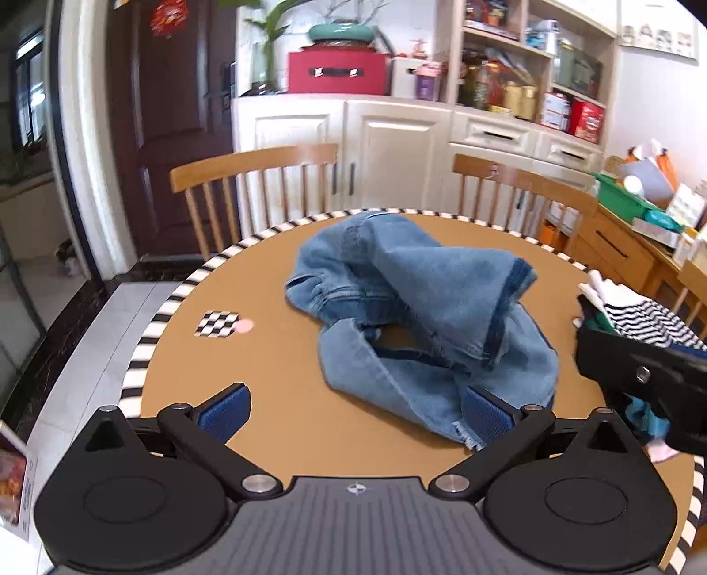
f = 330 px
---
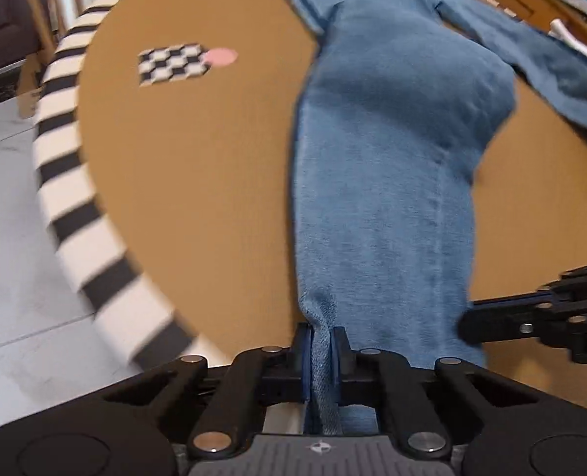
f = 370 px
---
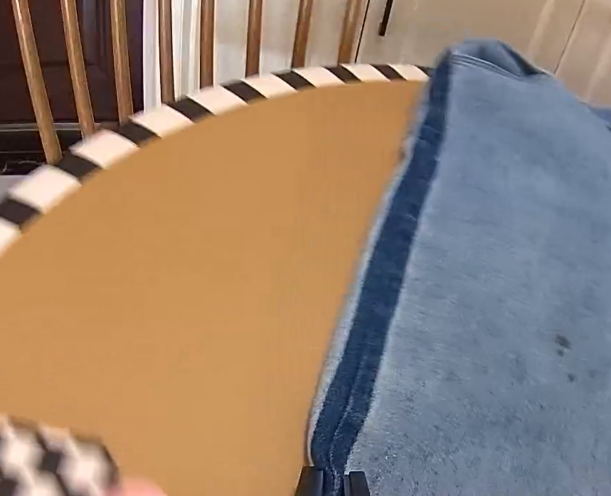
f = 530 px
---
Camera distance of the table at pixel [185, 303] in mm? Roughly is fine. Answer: 220 millimetres
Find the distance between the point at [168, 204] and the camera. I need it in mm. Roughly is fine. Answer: 267 millimetres
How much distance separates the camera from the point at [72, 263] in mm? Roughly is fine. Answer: 229 millimetres
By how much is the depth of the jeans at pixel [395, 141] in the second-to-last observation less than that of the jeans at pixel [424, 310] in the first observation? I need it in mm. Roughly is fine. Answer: 121 millimetres
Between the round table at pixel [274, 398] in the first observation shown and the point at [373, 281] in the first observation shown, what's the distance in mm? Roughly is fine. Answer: 184 millimetres
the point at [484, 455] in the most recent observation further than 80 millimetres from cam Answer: Yes
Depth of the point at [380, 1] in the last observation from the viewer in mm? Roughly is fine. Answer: 1088 millimetres
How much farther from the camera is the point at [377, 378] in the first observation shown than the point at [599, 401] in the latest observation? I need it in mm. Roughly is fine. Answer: 140 millimetres
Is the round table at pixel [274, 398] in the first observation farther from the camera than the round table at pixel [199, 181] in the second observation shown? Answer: Yes
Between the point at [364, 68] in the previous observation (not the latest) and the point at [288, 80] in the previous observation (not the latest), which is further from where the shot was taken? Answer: The point at [288, 80] in the previous observation (not the latest)
